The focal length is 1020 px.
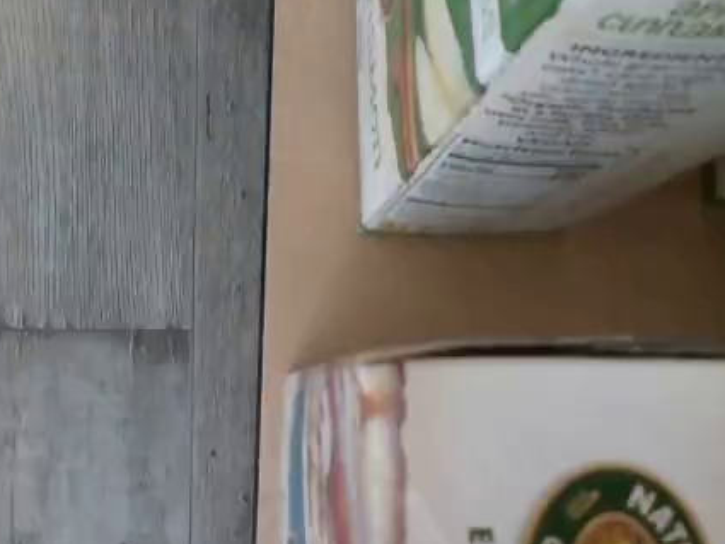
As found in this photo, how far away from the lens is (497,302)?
1.048ft

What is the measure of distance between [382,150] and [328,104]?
6.6cm

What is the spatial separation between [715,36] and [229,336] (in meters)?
0.275

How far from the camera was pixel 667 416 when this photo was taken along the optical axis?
0.369 feet

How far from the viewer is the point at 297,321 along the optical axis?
31.6cm

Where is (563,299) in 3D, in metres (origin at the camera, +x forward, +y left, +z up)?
(0.321, -0.062, -0.009)

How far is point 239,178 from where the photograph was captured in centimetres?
40.1

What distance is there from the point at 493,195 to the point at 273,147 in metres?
0.093

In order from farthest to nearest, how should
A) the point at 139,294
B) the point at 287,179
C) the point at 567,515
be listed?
the point at 139,294 > the point at 287,179 > the point at 567,515

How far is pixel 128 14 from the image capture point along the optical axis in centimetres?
40.6

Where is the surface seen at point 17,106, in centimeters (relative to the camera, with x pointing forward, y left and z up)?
(39.7, 13.4, 6.4)

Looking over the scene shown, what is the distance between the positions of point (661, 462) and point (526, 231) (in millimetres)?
210

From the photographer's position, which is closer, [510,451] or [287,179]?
[510,451]

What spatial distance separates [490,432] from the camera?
0.111m

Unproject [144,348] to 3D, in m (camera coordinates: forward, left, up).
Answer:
(0.389, 0.084, -0.029)

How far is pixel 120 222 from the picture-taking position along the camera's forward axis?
0.395m

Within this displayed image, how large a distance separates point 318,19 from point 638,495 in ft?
0.800

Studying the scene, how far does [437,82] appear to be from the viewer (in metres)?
0.197

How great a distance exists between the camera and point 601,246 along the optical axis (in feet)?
1.066

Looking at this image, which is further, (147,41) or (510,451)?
(147,41)

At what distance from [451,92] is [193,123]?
231 millimetres

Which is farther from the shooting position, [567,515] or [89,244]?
[89,244]

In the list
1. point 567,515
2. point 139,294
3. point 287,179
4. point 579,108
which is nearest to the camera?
point 567,515
